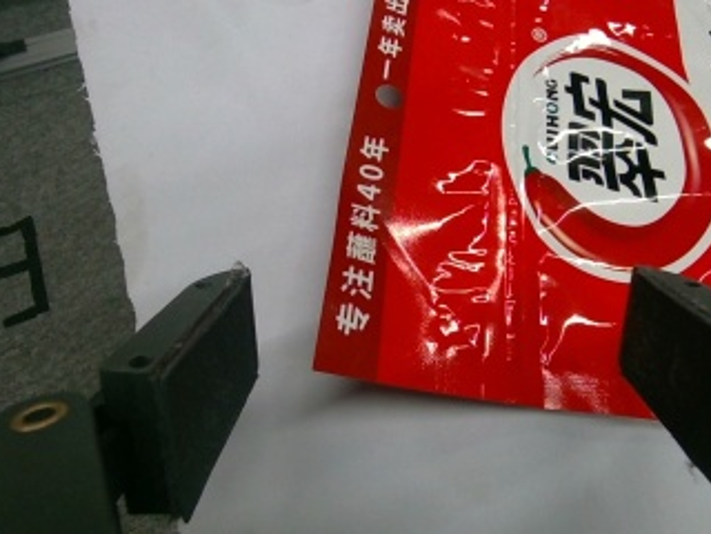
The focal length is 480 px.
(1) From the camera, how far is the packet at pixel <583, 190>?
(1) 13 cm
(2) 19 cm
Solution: (1) 13 cm
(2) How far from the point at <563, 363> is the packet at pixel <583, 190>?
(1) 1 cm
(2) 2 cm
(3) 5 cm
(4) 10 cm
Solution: (3) 5 cm
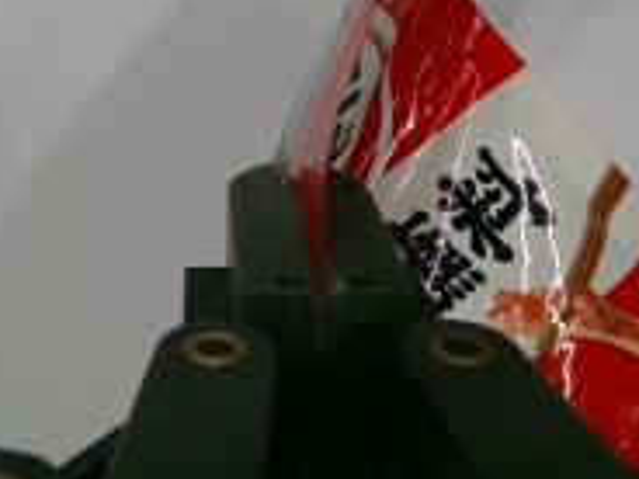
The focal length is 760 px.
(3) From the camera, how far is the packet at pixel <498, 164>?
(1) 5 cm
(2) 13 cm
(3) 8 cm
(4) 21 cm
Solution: (4) 21 cm
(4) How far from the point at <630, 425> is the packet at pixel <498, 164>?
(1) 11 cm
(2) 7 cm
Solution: (2) 7 cm
